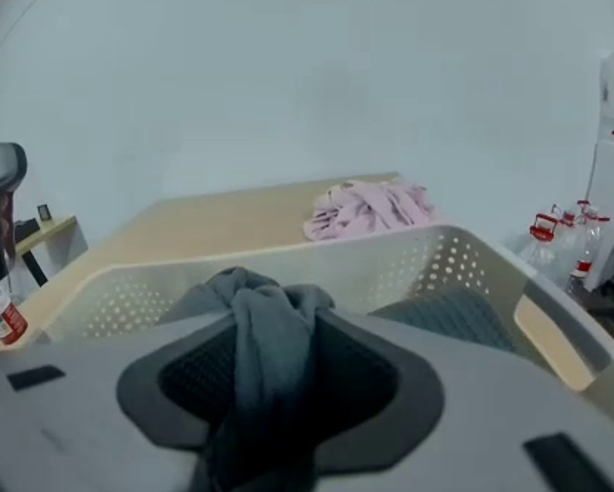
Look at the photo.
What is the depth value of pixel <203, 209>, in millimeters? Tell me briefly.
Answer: Along the camera's viewing axis, pixel <203, 209> is 723 mm out.
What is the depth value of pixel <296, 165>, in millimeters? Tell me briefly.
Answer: Along the camera's viewing axis, pixel <296, 165> is 801 mm out.
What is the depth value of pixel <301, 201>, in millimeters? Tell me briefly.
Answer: Along the camera's viewing axis, pixel <301, 201> is 684 mm out.
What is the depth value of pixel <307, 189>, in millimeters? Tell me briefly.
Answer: Along the camera's viewing axis, pixel <307, 189> is 765 mm out.
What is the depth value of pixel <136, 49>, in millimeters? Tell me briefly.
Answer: Along the camera's viewing axis, pixel <136, 49> is 518 mm out.
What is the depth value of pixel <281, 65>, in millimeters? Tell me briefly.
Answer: Along the camera's viewing axis, pixel <281, 65> is 605 mm out.
